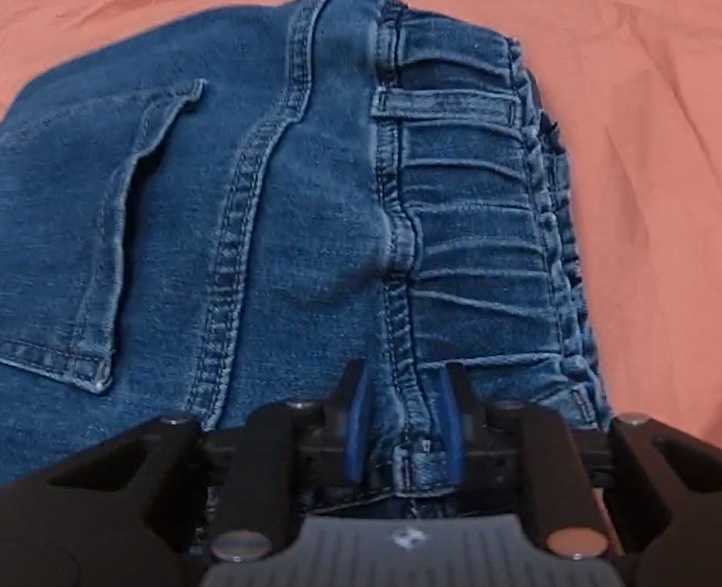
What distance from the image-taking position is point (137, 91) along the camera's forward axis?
0.220 m

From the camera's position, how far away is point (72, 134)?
21.2cm

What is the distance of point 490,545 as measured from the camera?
0.187 ft

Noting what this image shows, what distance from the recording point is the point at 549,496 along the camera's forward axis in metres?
0.067

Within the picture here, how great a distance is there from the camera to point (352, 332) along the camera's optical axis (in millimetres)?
156

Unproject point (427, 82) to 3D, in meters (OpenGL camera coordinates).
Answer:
(0.024, 0.079, -0.201)

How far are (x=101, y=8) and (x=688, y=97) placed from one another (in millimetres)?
491

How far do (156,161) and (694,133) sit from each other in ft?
0.718

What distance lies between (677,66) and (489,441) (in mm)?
246

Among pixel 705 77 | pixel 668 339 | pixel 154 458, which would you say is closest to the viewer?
pixel 154 458

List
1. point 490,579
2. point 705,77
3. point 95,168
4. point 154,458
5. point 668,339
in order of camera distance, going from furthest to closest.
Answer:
point 705,77, point 95,168, point 668,339, point 154,458, point 490,579

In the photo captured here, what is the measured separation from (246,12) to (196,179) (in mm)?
103

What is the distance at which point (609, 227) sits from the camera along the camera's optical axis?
182 millimetres

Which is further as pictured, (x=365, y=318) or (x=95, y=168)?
(x=95, y=168)

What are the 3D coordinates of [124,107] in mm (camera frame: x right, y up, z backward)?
(-101, 75, -214)

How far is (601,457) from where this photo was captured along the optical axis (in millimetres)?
82

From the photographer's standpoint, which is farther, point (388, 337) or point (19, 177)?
point (19, 177)

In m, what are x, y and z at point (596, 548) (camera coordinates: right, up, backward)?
(0.026, -0.030, -0.056)

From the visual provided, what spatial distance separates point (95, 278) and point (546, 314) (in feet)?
0.464

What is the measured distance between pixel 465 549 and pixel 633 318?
125mm

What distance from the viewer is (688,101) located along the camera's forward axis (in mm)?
219

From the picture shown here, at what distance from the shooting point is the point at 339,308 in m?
0.159

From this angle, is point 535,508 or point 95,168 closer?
point 535,508
